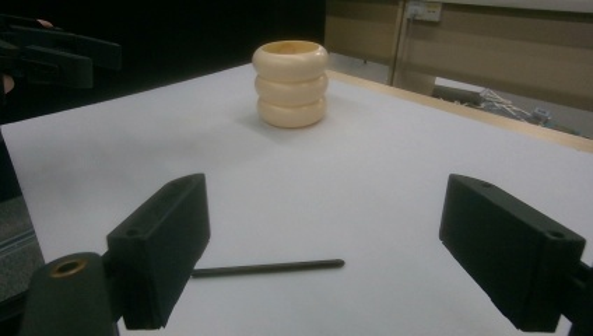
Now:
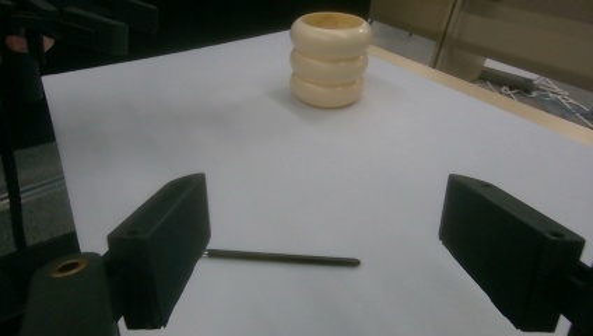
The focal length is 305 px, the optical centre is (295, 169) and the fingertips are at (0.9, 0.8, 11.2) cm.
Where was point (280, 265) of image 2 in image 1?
[267, 276]
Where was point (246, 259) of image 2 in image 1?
[234, 274]
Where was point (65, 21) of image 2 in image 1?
[26, 59]
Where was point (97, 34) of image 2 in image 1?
[60, 68]
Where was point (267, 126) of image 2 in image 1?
[239, 149]
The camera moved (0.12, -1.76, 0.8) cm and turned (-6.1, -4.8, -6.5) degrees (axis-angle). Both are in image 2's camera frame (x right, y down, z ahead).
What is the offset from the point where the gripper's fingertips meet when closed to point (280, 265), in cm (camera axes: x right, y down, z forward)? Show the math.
In image 1: (267, 276)
Lens distortion: small
With the camera's turn undone = (267, 276) rotated by (6.1, 4.8, 6.5) degrees = (283, 238)
Disparity in y = 238 - 265 = -27 px
Pixels from centre = 238 - 169 = 69 px
Depth = (focal length · move down - pixels from centre · move ahead) / disparity = (305 · (-1.76) - 69 · 0.8) / (-27) = (-536.8 - 55.2) / (-27) = -592 / (-27) = 21.9 cm
Right of the camera = (x - centre x) · depth / focal length = (280 - 295) · 21.9 / 305 = -1.1 cm
Down from the camera = (y - centre y) · depth / focal length = (265 - 169) · 21.9 / 305 = 6.9 cm
From the fingertips = (right, down, depth) - fingertips = (-1.1, 6.9, 21.9) - (0.9, 0.8, 11.2) = (-2.0, 6.1, 10.7) cm
Would the fingertips close on that exact spot? no
